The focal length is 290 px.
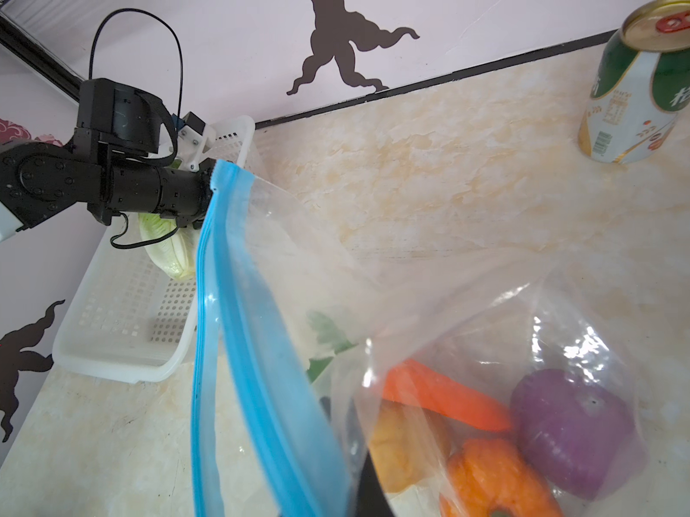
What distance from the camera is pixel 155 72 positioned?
564 mm

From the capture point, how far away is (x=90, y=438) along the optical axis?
439 millimetres

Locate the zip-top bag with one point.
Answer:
(425, 291)

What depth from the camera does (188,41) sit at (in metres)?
0.497

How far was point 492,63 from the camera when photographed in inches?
16.99

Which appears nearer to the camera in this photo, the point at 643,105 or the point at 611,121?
the point at 643,105

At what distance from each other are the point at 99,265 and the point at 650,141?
67.4 cm

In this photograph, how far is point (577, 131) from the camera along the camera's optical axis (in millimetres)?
325

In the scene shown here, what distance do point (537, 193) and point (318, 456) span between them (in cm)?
34.4

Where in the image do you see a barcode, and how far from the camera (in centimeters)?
[603,144], 27.9 centimeters

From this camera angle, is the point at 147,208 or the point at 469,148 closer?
the point at 147,208

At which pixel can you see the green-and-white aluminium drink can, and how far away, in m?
(650,85), 0.221 m

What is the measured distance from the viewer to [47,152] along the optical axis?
24.7cm

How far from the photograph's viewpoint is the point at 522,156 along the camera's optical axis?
339 millimetres

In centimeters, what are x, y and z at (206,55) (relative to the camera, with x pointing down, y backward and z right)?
(-35.5, -51.6, -25.8)

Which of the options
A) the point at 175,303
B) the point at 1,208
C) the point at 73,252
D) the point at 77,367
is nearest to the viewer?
the point at 1,208

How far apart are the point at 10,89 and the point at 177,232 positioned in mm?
520

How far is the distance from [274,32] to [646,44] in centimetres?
46.7

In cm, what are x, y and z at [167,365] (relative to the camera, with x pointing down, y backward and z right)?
(10.6, -30.6, -18.9)

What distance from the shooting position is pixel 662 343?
0.237 meters
